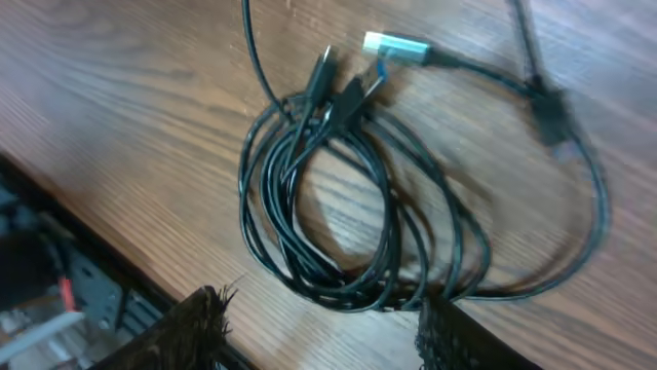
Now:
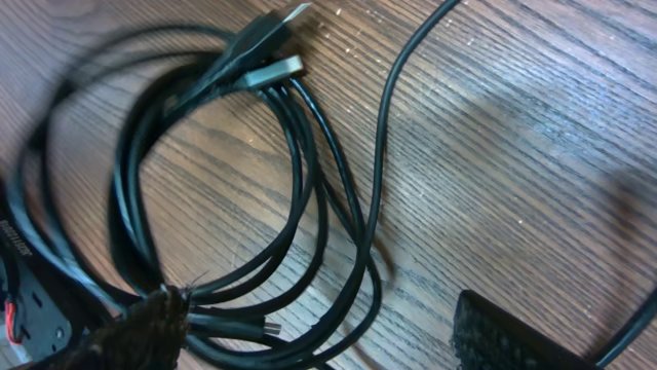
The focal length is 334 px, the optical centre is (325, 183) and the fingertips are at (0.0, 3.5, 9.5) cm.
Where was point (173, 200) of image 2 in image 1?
[186, 171]
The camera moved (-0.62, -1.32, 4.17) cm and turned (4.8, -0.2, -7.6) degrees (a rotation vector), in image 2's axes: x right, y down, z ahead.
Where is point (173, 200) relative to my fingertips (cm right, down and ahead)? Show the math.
In image 1: (186, 171)
Lens distortion: small
Without the rotation = (186, 171) rotated by (-4.8, 0.2, 7.6) degrees = (189, 181)
Parallax in y = 181 - 200 = -19 px
Pixels from centre = 181 - 183 = -2 px
Depth = (focal length * move down - pixels from centre * move ahead) / parallax = (334 * (-1.32) - (-2) * 4.17) / (-19) = (-440.88 - (-8.34)) / (-19) = -432.54 / (-19) = 22.8 cm
Right of the camera = (x - centre x) * depth / focal length = (173 - 325) * 22.8 / 334 = -10.4 cm
Down from the camera = (y - centre y) * depth / focal length = (200 - 183) * 22.8 / 334 = 1.2 cm
Offset = (right, down, depth) - fingertips = (-10.4, 1.2, 22.8) - (0.0, 3.5, 9.5) = (-10.4, -2.3, 13.3) cm
Between the fingers? no
